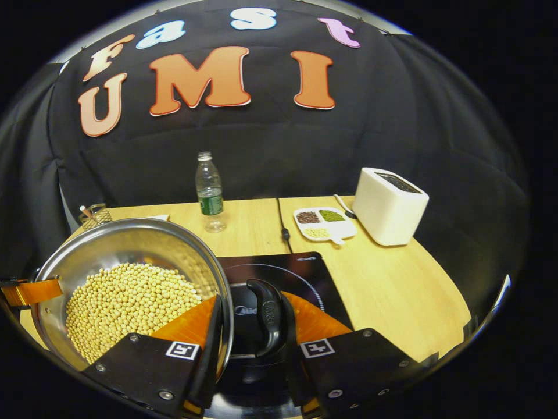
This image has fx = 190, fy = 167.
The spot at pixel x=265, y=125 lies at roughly 589 millimeters from the camera.
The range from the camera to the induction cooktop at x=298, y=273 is 292 millimeters.
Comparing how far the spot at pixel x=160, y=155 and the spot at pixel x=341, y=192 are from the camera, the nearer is the spot at pixel x=160, y=155.
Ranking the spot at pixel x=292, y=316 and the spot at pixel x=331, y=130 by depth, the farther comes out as the spot at pixel x=331, y=130.
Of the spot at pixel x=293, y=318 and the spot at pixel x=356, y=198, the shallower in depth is the spot at pixel x=293, y=318.
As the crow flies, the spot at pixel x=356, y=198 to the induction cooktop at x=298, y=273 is 361 millimeters.
